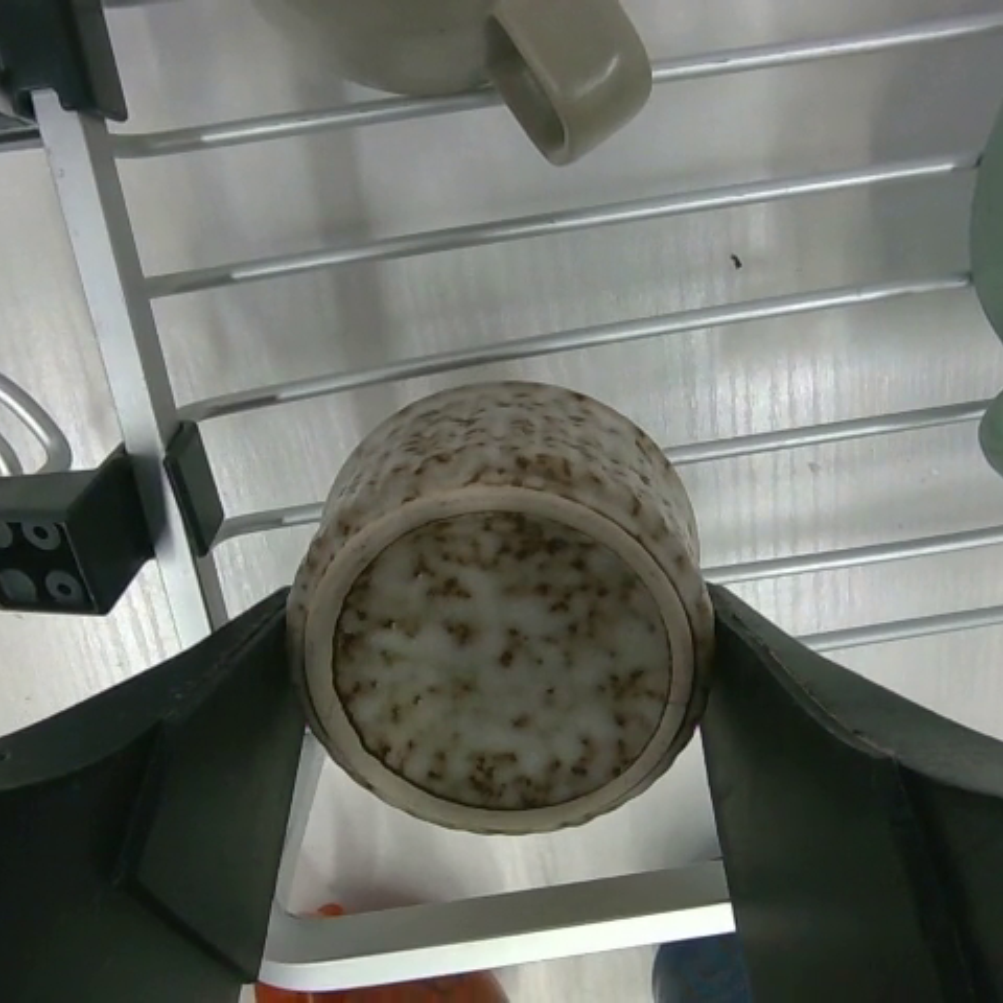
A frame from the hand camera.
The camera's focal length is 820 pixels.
> Does the speckled beige cup at (500,615) have a width larger than 3.1 cm? Answer yes or no.
Yes
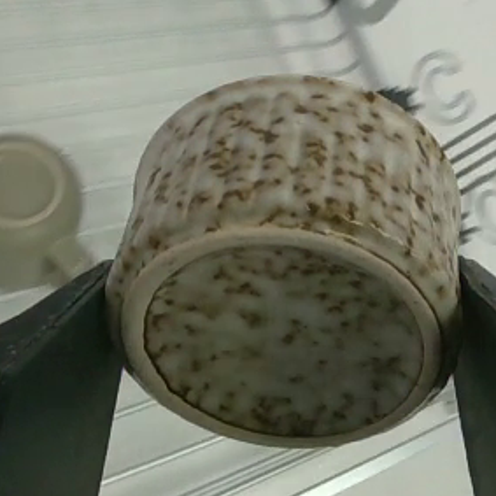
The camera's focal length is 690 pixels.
> Does the speckled beige mug at (284,276) have a width larger than 10 cm? Answer yes or no.
No
